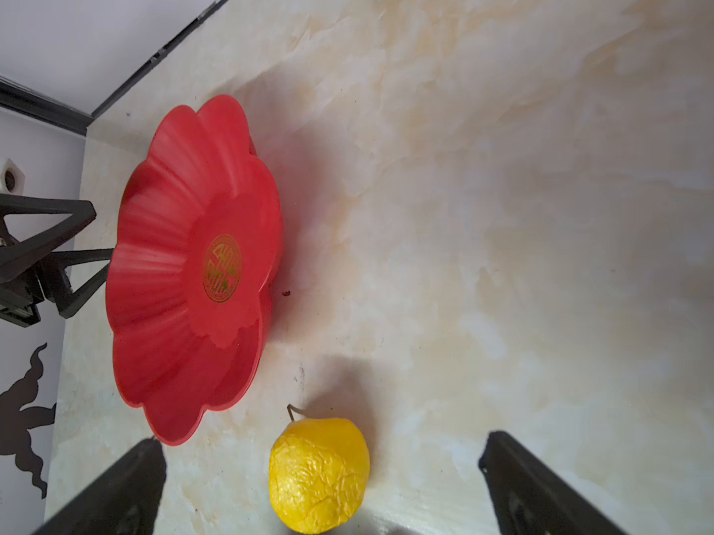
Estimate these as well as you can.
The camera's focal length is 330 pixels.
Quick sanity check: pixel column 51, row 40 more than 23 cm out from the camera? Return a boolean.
true
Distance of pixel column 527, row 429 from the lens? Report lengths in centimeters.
16.2 cm.
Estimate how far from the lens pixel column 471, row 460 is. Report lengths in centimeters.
17.3 cm, roughly.
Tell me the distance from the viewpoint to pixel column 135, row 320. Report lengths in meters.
Estimated at 0.291 m.
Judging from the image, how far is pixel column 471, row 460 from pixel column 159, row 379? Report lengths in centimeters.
My estimate is 24.6 cm.
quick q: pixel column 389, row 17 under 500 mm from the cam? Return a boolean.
true
